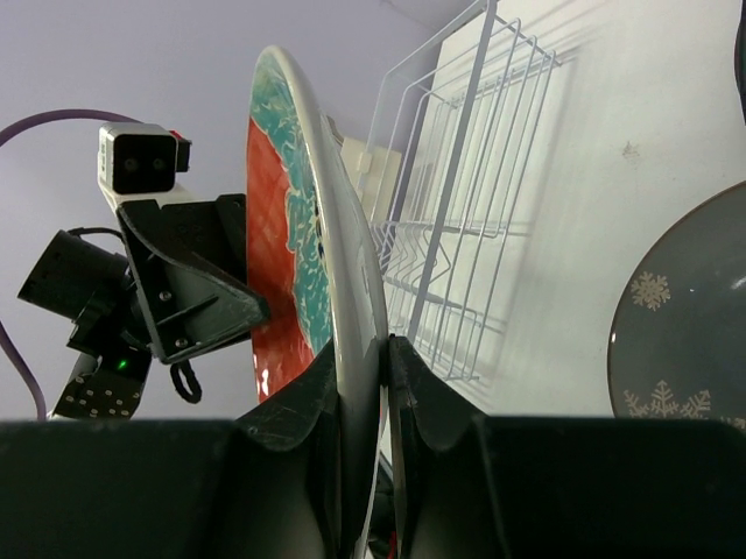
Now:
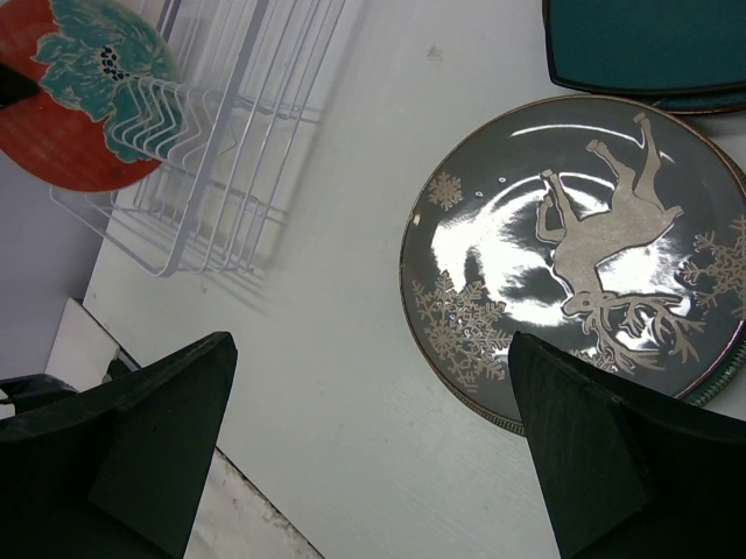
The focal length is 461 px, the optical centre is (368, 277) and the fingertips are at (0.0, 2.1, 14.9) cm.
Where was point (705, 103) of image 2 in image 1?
out of view
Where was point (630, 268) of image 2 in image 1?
out of view
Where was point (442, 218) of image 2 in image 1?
[650, 320]
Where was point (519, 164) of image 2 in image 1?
[737, 254]
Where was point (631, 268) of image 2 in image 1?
out of view
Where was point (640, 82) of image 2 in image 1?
out of view
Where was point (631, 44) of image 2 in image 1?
out of view
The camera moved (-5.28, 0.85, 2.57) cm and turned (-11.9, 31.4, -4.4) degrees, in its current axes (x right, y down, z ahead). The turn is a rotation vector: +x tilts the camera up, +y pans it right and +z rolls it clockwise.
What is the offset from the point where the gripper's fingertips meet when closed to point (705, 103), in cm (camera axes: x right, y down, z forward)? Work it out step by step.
In image 1: out of view, so can't triangulate
Depth ≈ 25.4 cm
Right of the camera ≈ 18.9 cm
Down from the camera ≈ -9.8 cm
Offset = (right, down, depth) - fingertips = (18.9, -9.8, 25.4) - (0.0, 2.1, 14.9) = (18.9, -11.9, 10.5) cm
Between the fingers? no
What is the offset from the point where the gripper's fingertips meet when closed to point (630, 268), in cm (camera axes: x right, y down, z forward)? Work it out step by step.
In image 1: out of view, so can't triangulate
Depth ≈ 27.0 cm
Right of the camera ≈ 15.5 cm
Down from the camera ≈ -0.6 cm
Offset = (right, down, depth) - fingertips = (15.5, -0.6, 27.0) - (0.0, 2.1, 14.9) = (15.5, -2.7, 12.1) cm
Between the fingers? no
